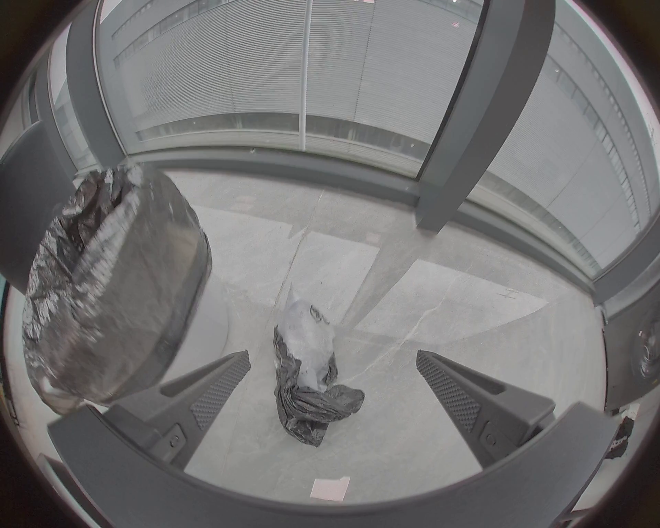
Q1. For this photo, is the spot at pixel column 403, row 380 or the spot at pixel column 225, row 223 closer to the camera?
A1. the spot at pixel column 403, row 380

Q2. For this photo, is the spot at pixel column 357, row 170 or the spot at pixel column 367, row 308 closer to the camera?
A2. the spot at pixel column 367, row 308

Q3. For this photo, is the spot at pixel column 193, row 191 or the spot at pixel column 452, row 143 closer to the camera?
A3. the spot at pixel column 452, row 143

